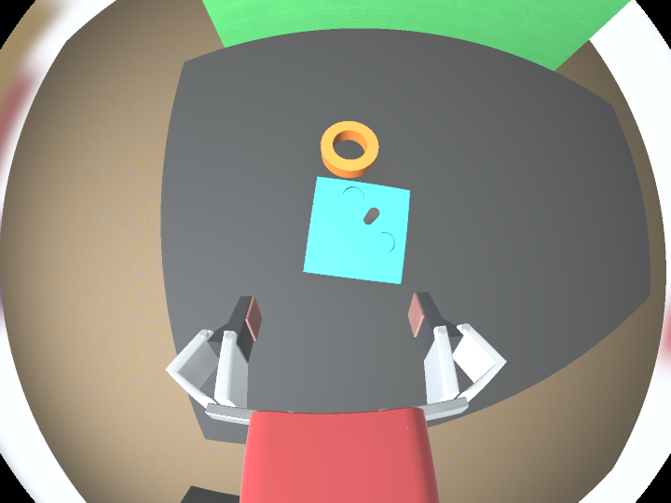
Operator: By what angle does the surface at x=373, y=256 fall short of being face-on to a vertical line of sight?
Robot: 0 deg
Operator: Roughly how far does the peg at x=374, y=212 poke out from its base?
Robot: 1.2 inches
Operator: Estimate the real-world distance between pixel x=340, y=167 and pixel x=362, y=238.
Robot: 2.7 inches
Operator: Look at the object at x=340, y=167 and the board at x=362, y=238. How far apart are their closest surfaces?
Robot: 0.2 inches
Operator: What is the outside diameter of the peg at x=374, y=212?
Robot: 0.4 inches
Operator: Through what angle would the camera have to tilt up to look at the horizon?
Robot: 87 deg
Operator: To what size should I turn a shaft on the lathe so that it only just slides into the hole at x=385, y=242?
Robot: 0.8 inches
